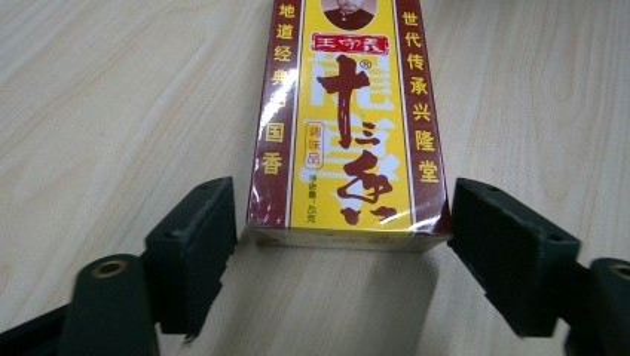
### How far is the spot at (x=395, y=260) from me, looking through this camera, in cm?
11.0 cm

### How far is the spot at (x=436, y=49) from me, looking through this camera, in cm?
14.9 cm

### How far is the spot at (x=473, y=43) from me, looking through this camera, in cm?
15.2 cm

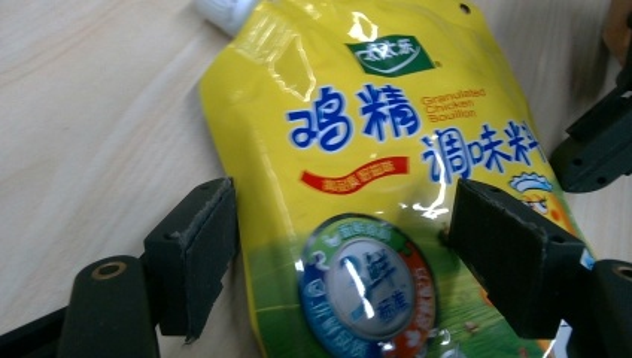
### How far is the spot at (x=474, y=155) from me, looking through this camera, in cm?
11.3 cm

### How far is the spot at (x=383, y=18) from me, looking through this camera, in cm?
12.8 cm

### How far is the spot at (x=181, y=211) from me, looking through this camera, in cm?
7.1 cm

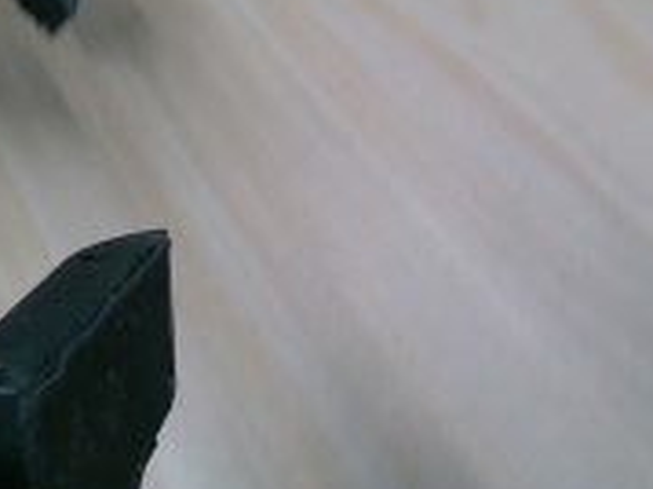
### How far is the spot at (x=209, y=428) from me, looking through this camera, in cm?
16.5 cm

### How far is the spot at (x=228, y=206) from me, looking through this camera, in cm?
19.5 cm

### How far is the spot at (x=125, y=129) from me, looking through this camera, in cm?
21.3 cm

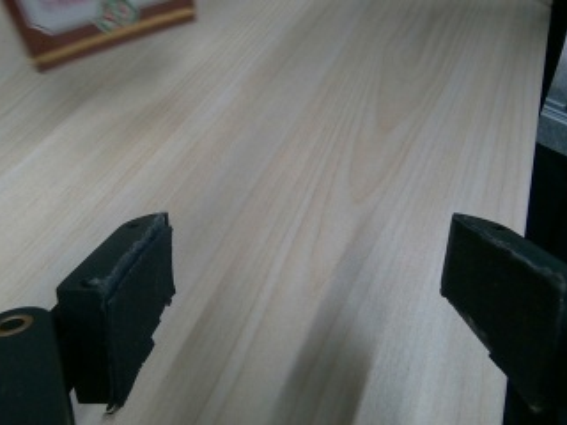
### How far is the spot at (x=408, y=190) from me, looking through this camera, in cm?
15.9 cm

### How far is the spot at (x=169, y=54) from me, looking through this camera, in cm?
18.0 cm

### How far is the spot at (x=66, y=346) from me, looking through this camera, in cm?
6.2 cm

